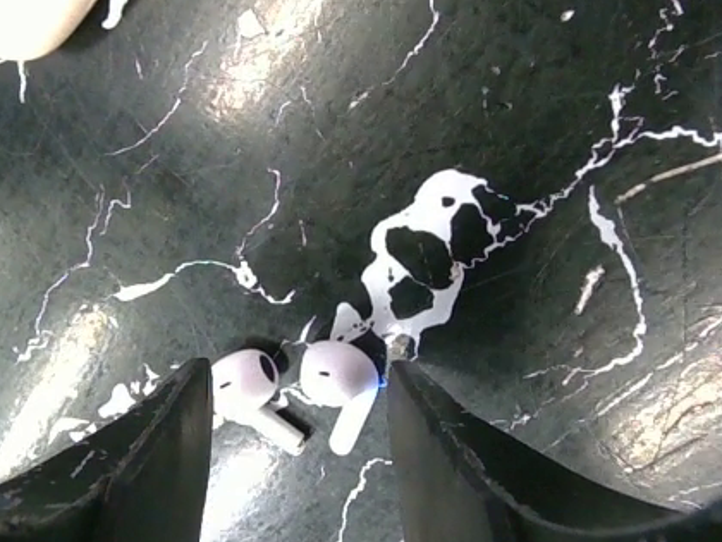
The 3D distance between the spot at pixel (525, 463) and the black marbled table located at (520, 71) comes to 8 cm.
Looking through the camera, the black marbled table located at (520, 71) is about 13 cm away.
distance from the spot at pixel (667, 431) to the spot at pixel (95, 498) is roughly 13 cm
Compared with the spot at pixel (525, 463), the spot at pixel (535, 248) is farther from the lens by 6 cm.
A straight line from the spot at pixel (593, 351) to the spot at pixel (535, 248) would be 3 cm long.
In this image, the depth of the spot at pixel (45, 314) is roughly 18 cm.
